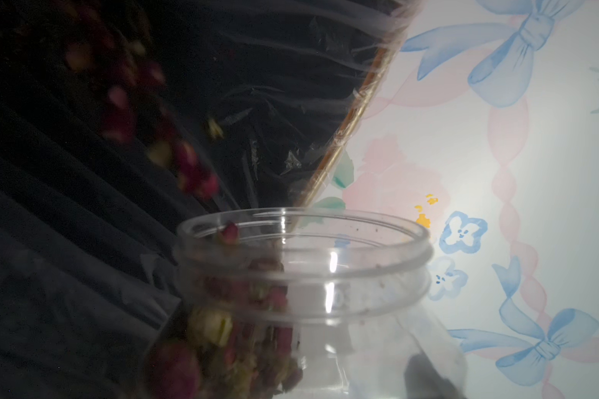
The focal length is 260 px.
<question>How far is the jar at 302,348 from where the fingertips are (mm)?</question>
<answer>About 26 mm.</answer>
